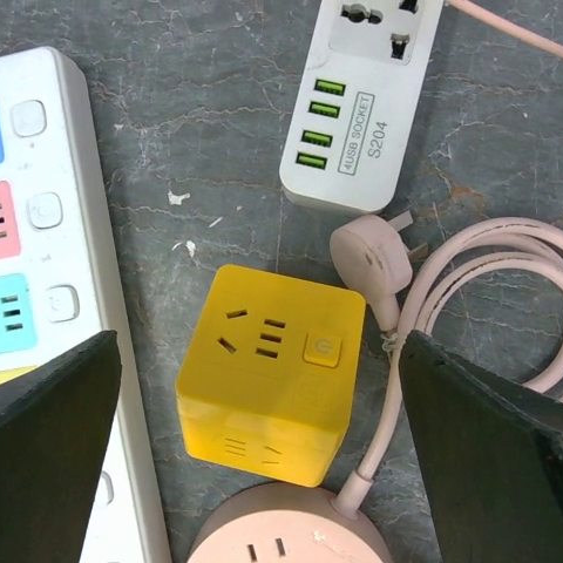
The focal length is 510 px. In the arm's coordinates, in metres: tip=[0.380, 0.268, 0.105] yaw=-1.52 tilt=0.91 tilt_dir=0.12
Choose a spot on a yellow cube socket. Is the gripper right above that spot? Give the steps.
Yellow cube socket: at (275, 317)
Where the gripper would land: (268, 331)
Error right in the image ~ 0.002 m
Error up in the image ~ 0.005 m
Image right, in the arm's axes = (cos(yaw), sin(yaw)) = (cos(-1.52), sin(-1.52)) = (0.051, -0.999)
Image up, in the arm's axes = (-sin(yaw), cos(yaw)) = (0.999, 0.051)
Move = error right * image right + error up * image up = 0.002 * (0.051, -0.999) + 0.005 * (0.999, 0.051) = (0.005, -0.002) m
Goal = tip + move = (0.380, 0.268) + (0.005, -0.002) = (0.385, 0.266) m
Length of the move = sqrt(0.005**2 + (-0.002)**2) = 0.005 m
Lined up (within 0.02 m)? 0.005 < 0.02, so yes
